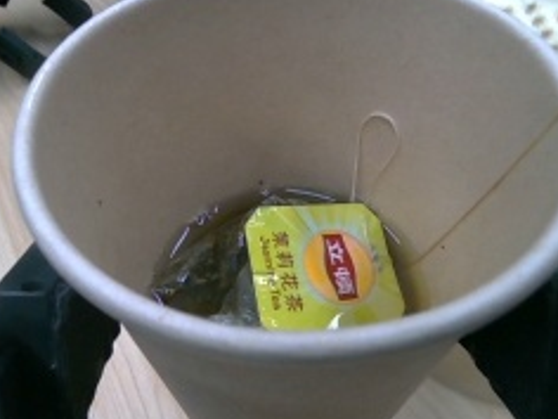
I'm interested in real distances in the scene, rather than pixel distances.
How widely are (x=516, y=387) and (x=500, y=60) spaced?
0.165 ft

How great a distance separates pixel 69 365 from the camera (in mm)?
71

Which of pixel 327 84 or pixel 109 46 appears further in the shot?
pixel 327 84

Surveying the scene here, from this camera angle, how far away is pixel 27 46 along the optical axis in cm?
35.2

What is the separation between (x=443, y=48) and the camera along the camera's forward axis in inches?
3.54

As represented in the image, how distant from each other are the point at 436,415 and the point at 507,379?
0.443ft

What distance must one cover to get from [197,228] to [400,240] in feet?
0.169

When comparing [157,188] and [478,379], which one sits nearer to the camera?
[157,188]

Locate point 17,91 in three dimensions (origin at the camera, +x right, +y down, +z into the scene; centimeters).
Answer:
(-19.3, -8.7, 36.1)

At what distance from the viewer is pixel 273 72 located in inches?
4.37

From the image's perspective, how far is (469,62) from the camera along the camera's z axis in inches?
3.42

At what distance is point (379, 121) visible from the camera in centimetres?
11.4

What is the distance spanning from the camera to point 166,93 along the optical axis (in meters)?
0.097

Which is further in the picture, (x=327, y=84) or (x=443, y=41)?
(x=327, y=84)

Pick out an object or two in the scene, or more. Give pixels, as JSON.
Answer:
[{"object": "wet tea bag", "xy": [209, 261]}, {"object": "paper cup", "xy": [303, 226]}]

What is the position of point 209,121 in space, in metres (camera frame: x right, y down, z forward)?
(-0.016, -0.020, 0.115)

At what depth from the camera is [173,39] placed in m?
0.091

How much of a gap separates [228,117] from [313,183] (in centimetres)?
3.5
